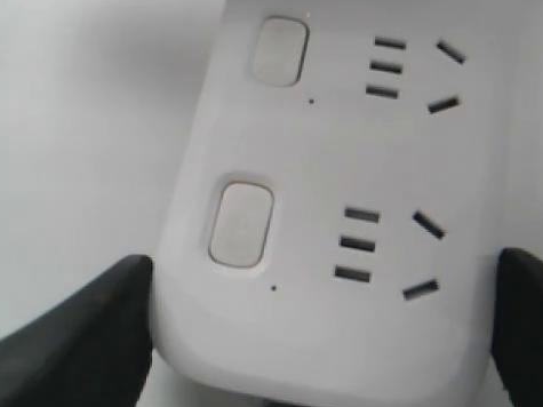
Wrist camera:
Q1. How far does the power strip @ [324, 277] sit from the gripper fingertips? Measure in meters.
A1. About 0.013 meters.

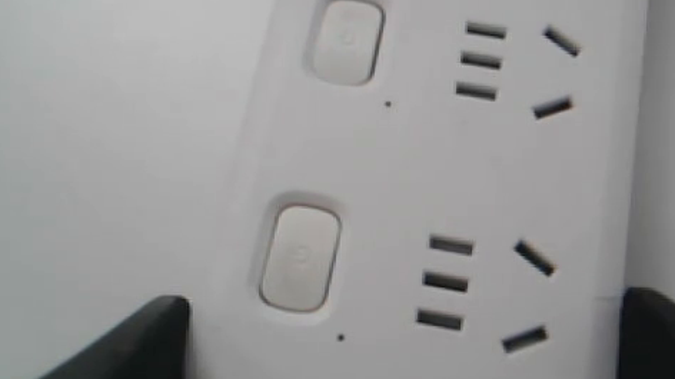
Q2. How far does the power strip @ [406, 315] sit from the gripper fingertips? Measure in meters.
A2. About 0.013 meters.

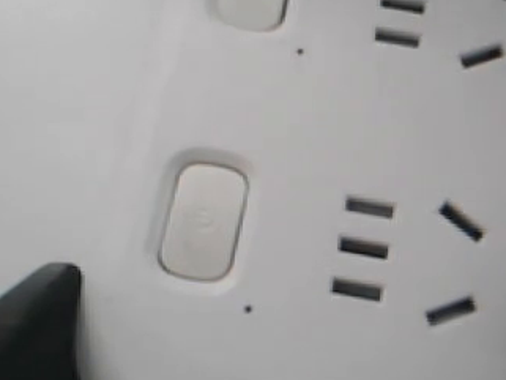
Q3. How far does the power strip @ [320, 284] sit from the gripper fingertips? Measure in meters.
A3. About 0.013 meters.

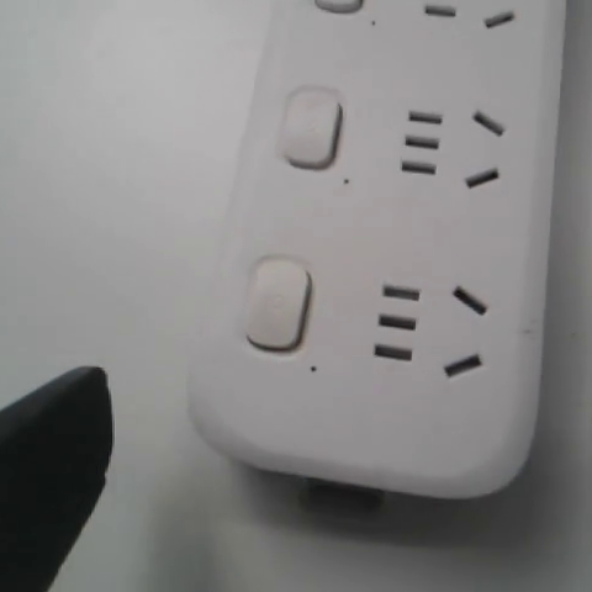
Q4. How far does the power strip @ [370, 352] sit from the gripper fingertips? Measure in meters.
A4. About 0.015 meters.

